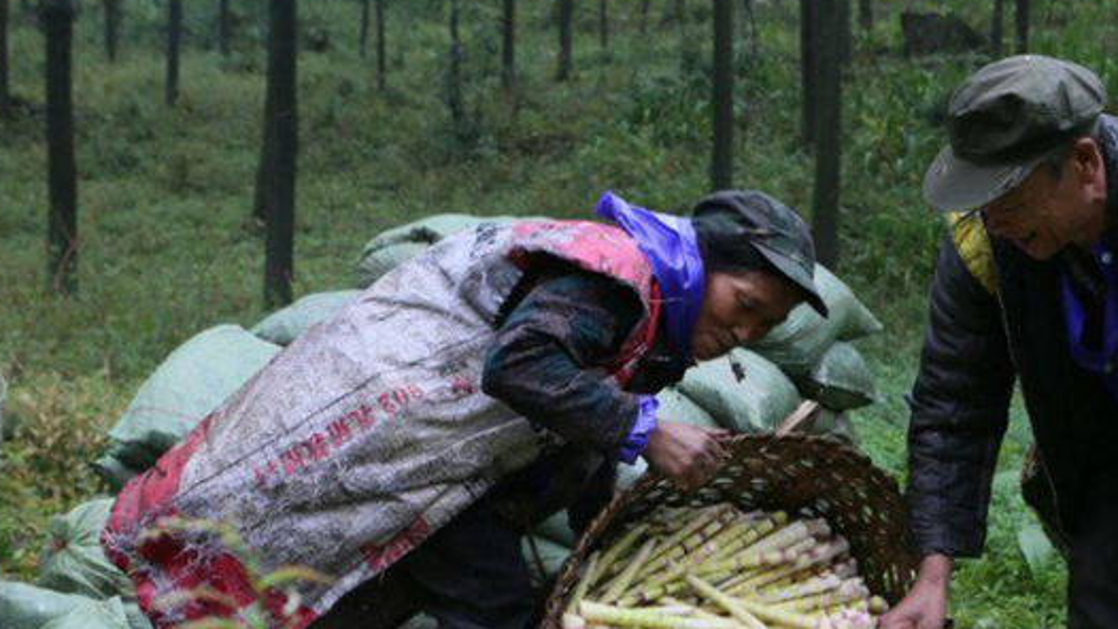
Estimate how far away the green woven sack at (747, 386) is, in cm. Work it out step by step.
Edges: (699, 364), (775, 429)
Physical size ≈ 32.8 cm
Apparent size = √((775 − 699)² + (429 − 364)²) = 100 px
Focal length ≈ 1540 px
Distance = focal length × physical size / apparent size = 1540 × 32.8 / 100 = 505.1 cm
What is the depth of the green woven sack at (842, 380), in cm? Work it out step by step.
Edges: (798, 383), (876, 384)
Physical size ≈ 28.1 cm
Apparent size = √((876 − 798)² + (384 − 383)²) = 78 px
Distance = focal length × physical size / apparent size = 1540 × 28.1 / 78 = 554.8 cm
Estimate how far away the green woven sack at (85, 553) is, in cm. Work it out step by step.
Edges: (100, 495), (100, 599)
Physical size ≈ 27.6 cm
Apparent size = 599 − 495 = 104 px
Distance = focal length × physical size / apparent size = 1540 × 27.6 / 104 = 408.7 cm
